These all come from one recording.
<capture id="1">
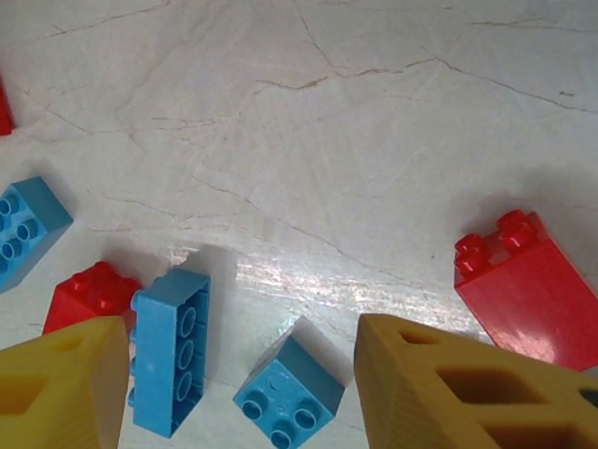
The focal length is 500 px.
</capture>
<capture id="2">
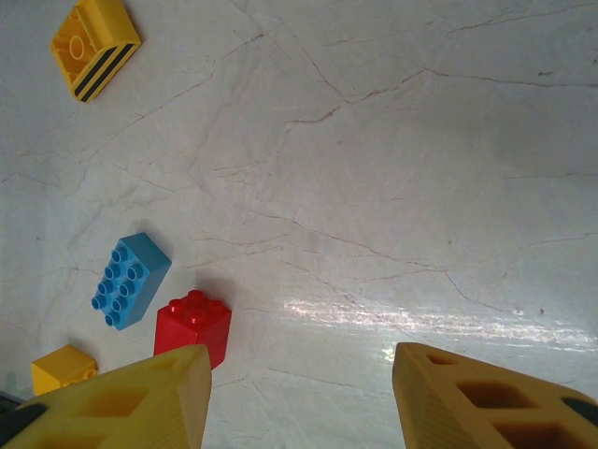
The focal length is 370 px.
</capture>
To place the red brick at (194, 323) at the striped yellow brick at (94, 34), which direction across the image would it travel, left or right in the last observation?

left

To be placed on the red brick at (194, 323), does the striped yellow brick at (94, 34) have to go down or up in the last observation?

down

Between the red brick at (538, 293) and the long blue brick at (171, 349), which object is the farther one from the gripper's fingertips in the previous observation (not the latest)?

long blue brick

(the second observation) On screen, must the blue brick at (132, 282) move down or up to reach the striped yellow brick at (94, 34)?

up

